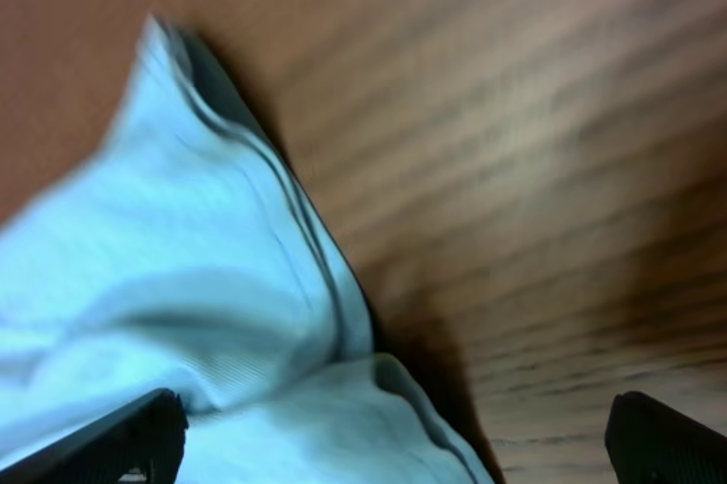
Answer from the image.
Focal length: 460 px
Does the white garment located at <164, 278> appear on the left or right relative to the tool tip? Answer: To center on the white garment located at <164, 278>, the arm must translate left.
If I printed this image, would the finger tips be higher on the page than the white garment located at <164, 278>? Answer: No.
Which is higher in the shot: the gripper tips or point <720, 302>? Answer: Point <720, 302> is higher in the shot.
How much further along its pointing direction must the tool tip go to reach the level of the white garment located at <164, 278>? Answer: The white garment located at <164, 278> lies ahead of the gripper tips, along the gripper axis, by 7.7cm.
